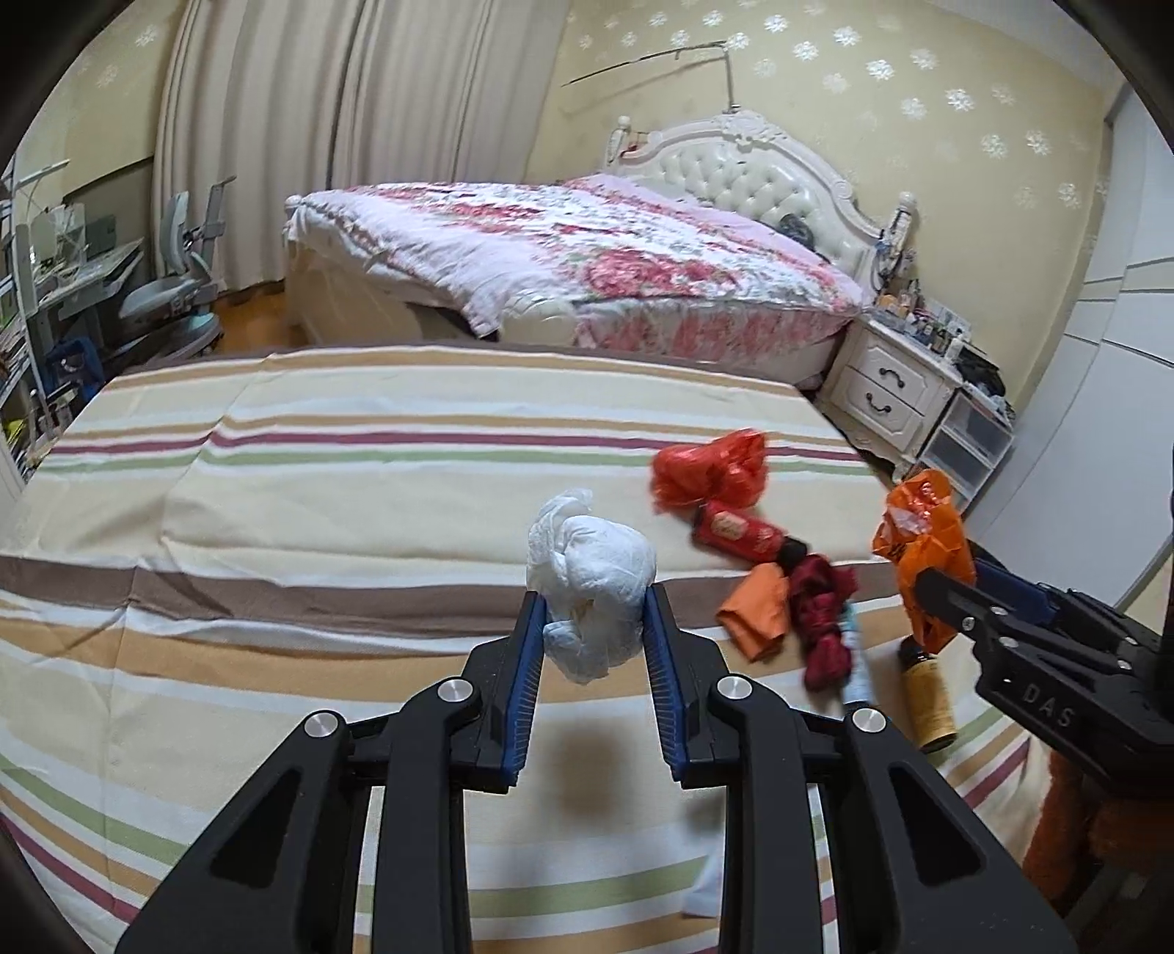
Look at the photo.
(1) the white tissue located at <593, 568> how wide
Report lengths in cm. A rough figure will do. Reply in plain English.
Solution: The real-world width of the white tissue located at <593, 568> is close to 3 centimetres.
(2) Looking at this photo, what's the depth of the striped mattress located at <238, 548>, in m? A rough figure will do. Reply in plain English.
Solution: The striped mattress located at <238, 548> is at a depth of 0.18 metres.
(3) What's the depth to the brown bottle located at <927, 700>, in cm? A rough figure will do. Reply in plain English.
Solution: The brown bottle located at <927, 700> has a depth from the camera of 17 centimetres.
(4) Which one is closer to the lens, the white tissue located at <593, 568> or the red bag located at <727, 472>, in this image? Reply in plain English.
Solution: Between the red bag located at <727, 472> and the white tissue located at <593, 568>, the nearer to the camera turns out to be the white tissue.
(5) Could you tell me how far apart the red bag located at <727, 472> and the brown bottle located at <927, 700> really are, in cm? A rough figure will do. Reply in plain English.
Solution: The estimated distance from the brown bottle located at <927, 700> to the red bag located at <727, 472> is 18 centimetres.
